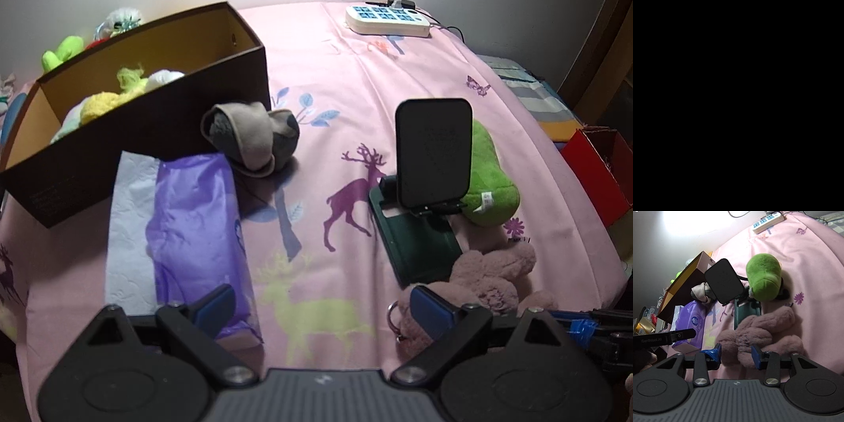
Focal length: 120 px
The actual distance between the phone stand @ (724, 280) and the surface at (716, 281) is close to 1.9 cm.
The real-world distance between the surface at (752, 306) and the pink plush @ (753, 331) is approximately 9.3 cm.
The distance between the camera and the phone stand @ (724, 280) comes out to 23.7 cm.
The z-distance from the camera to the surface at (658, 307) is 99.2 cm.
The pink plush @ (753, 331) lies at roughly 19.3 cm from the camera.
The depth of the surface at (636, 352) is 14.3 cm.
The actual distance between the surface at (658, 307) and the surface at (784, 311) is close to 117.6 cm.
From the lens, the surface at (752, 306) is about 27.4 cm away.
